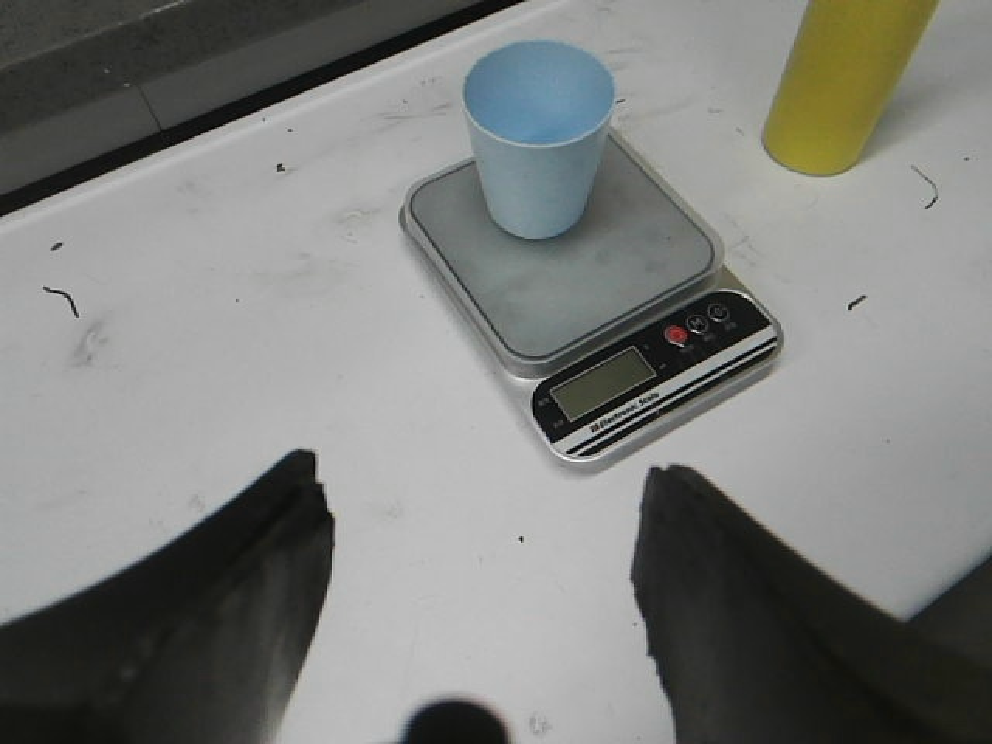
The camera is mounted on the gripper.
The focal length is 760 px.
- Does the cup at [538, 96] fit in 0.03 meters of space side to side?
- No
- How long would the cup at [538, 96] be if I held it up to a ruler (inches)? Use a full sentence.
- Along its longest axis, the cup at [538, 96] measures 3.9 inches.
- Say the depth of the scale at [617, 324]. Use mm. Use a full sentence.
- The range from the camera to the scale at [617, 324] is 400 millimeters.
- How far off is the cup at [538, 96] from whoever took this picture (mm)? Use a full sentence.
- The depth of the cup at [538, 96] is 403 millimeters.
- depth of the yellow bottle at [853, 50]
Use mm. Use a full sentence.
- The yellow bottle at [853, 50] has a depth from the camera of 417 millimeters.
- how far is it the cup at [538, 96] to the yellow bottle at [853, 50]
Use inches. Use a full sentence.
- Measured point to point, the cup at [538, 96] and the yellow bottle at [853, 50] are 6.9 inches apart.
